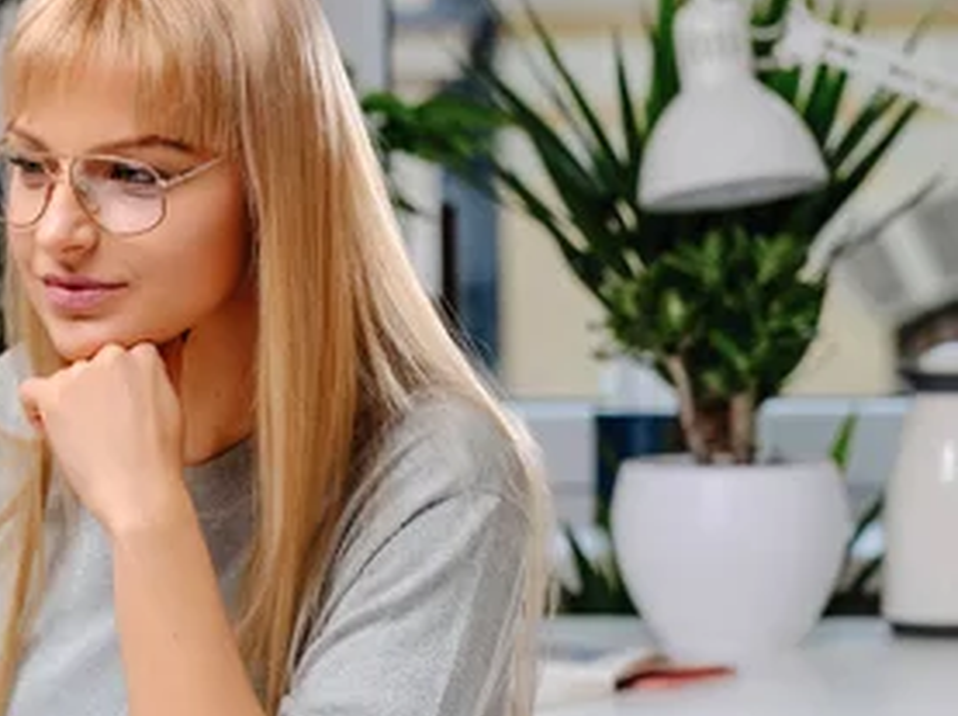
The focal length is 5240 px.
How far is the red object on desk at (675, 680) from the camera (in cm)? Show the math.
Endpoints: (619, 681), (734, 673)
Physical span ~ 10.8 cm
Span in the image = sqrt((734 - 619)**2 + (681 - 673)**2) = 115 px
Depth = focal length * physical span / span in the image = 5240 * 10.8 / 115 = 492.1 cm
